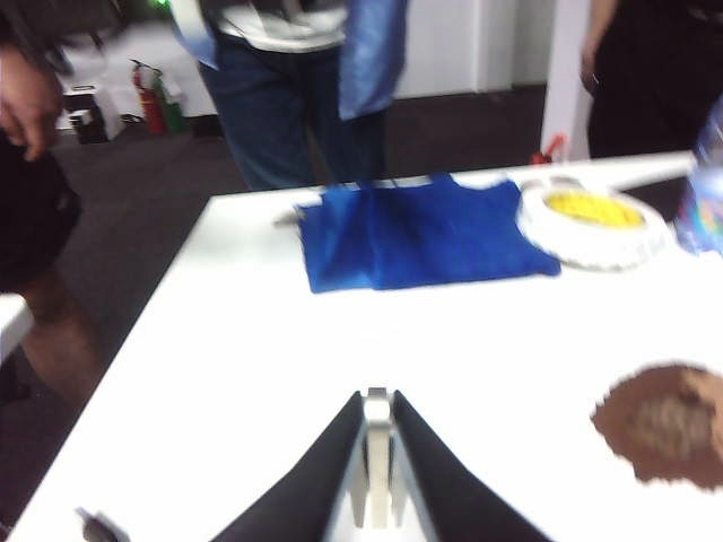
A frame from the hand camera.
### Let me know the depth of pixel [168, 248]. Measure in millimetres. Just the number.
2042

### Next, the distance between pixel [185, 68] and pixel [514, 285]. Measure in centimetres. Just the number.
354.2

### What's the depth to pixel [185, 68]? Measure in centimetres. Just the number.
340.3

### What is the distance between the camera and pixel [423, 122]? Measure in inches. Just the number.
113.9

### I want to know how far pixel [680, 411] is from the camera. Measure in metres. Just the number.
0.288

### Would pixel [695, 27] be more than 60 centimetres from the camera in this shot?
yes

